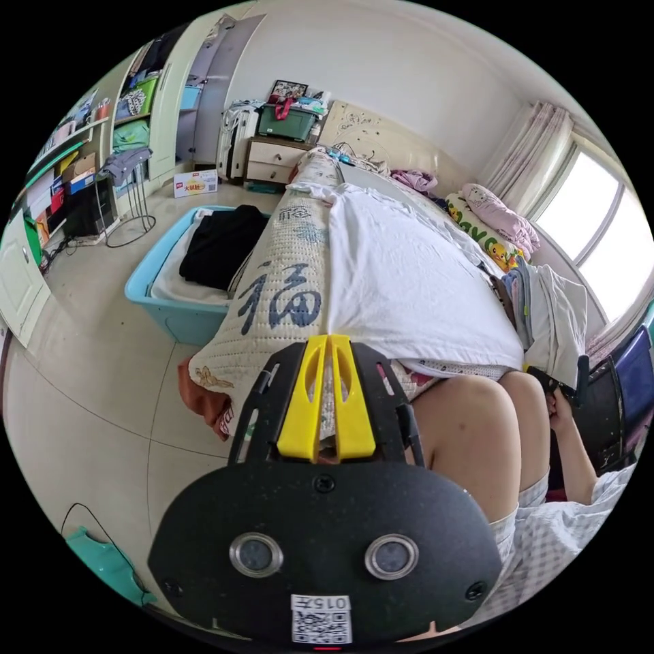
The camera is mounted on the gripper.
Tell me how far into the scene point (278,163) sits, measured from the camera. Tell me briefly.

1316 mm.

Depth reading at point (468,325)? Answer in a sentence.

I'd estimate 309 mm.

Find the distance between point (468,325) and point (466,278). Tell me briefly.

roughly 235 mm

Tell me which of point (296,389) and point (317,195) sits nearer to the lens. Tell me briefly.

Point (296,389), by the look of it.

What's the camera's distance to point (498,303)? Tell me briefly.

Around 501 mm.

